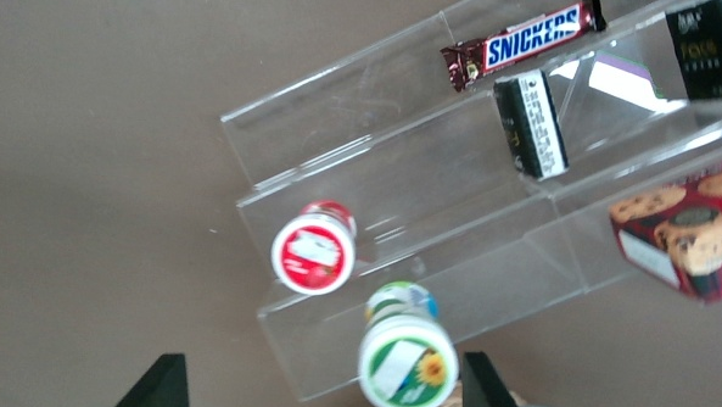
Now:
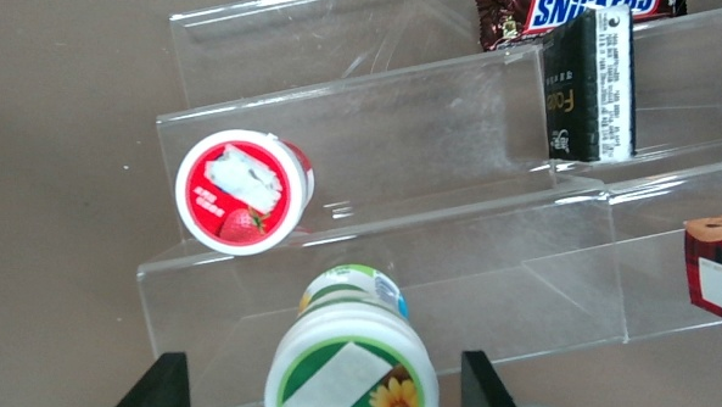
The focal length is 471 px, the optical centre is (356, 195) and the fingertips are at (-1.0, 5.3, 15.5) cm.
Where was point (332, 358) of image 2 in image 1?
[392, 349]
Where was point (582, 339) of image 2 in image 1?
[556, 296]
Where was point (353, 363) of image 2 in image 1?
[404, 350]
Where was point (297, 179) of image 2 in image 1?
[346, 239]
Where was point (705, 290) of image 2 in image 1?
[627, 251]
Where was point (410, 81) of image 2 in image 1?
[406, 136]
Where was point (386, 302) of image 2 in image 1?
[418, 307]
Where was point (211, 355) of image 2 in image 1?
[316, 355]
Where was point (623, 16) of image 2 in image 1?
[538, 78]
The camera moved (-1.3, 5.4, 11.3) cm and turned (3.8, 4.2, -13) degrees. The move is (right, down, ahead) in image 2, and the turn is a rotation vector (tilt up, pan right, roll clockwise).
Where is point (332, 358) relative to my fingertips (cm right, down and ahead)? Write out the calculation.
Same point in image 1: (392, 349)
Lens distortion: small, but the shift is too small to rely on once the turn is undone
Depth: about 14.1 cm
Right of the camera = (x - centre x) * depth / focal length = (332 - 356) * 14.1 / 471 = -0.7 cm
Down from the camera = (y - centre y) * depth / focal length = (358 - 195) * 14.1 / 471 = 4.9 cm
Offset = (right, down, depth) - fingertips = (-0.7, 4.9, 14.1) - (-1.0, 5.3, 15.5) = (0.3, -0.4, -1.4) cm
Would the fingertips close on that exact spot? yes
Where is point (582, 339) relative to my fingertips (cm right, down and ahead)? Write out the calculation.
Same point in image 1: (556, 296)
Lens distortion: small
With the camera's turn undone = (556, 296) rotated by (-3.8, -4.2, 13) degrees = (489, 364)
Disparity in x = 489 - 582 = -93 px
Pixels from centre = 489 - 356 = 133 px
Depth = (focal length * move right - pixels from centre * move ahead) / disparity = (471 * (-1.3) - 133 * 11.3) / (-93) = (-612.3 - 1502.9) / (-93) = -2115.2 / (-93) = 22.7 cm
Right of the camera = (x - centre x) * depth / focal length = (582 - 356) * 22.7 / 471 = 10.9 cm
Down from the camera = (y - centre y) * depth / focal length = (339 - 195) * 22.7 / 471 = 6.9 cm
Offset = (right, down, depth) - fingertips = (10.9, 6.9, 22.7) - (-1.0, 5.3, 15.5) = (11.9, 1.6, 7.2) cm
Would the fingertips close on that exact spot? no
